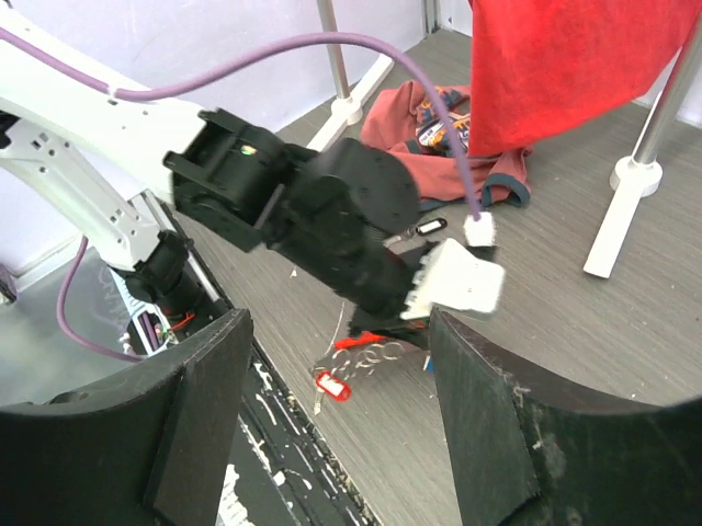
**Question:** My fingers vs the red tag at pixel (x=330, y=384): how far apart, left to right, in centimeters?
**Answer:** About 1.5 cm to the left, I think.

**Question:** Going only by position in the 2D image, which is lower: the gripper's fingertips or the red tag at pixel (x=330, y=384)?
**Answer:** The red tag at pixel (x=330, y=384) is lower in the 2D image.

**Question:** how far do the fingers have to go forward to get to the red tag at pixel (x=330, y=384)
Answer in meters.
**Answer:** About 0.146 m.

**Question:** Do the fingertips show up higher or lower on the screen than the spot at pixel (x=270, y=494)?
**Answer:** The fingertips are higher in the image.

